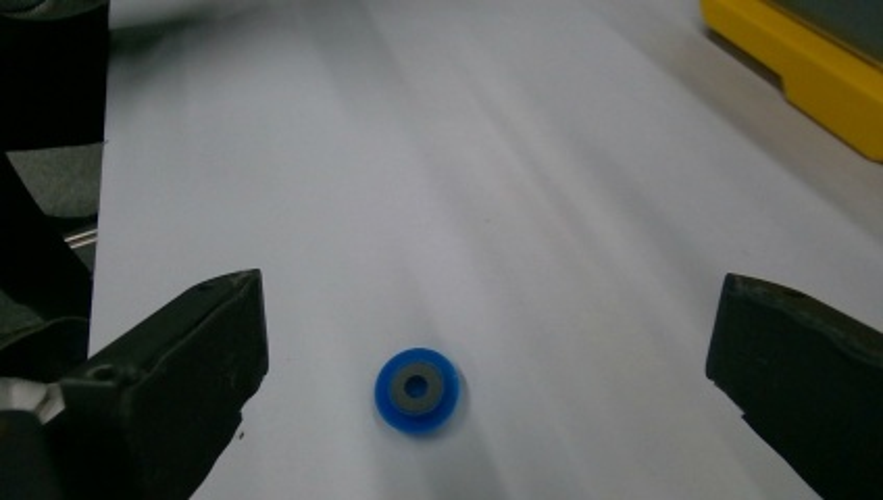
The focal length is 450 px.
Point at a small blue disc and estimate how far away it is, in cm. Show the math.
Pixel: (417, 380)
Opposite edges: (375, 390), (459, 390)
Span in pixels = 459 - 375 = 84 px
Physical span ≈ 2.9 cm
Depth = focal length × physical span / span in pixels = 450 × 2.9 / 84 = 15.5 cm
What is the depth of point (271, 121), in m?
0.254
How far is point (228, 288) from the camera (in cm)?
8.2
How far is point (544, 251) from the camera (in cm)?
18.9
